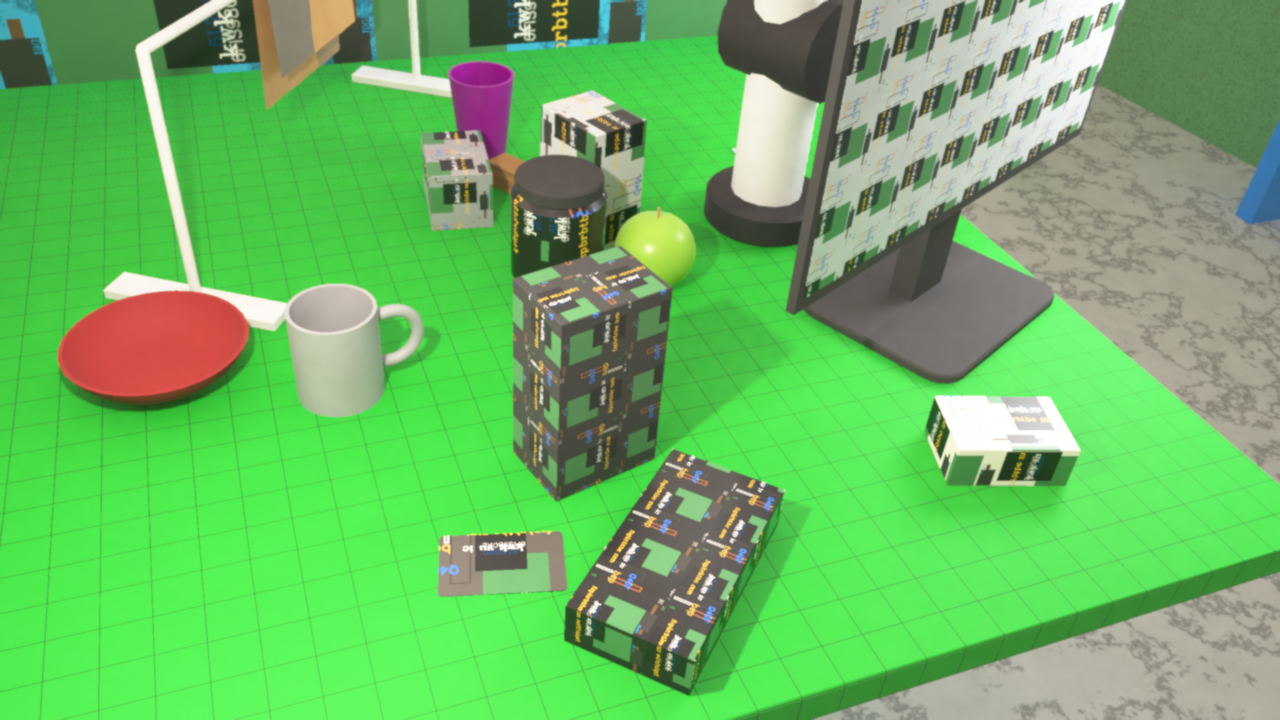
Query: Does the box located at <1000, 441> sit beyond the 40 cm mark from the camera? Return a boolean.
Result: true
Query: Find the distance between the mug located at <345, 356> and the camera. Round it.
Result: 80 cm
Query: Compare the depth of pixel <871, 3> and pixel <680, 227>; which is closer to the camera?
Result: pixel <871, 3>
